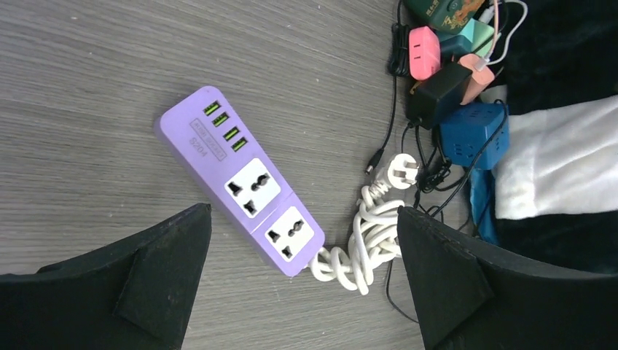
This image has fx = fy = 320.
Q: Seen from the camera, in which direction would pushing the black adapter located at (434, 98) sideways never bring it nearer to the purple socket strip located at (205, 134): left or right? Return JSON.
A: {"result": "right"}
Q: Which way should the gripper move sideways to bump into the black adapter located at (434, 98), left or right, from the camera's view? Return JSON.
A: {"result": "right"}
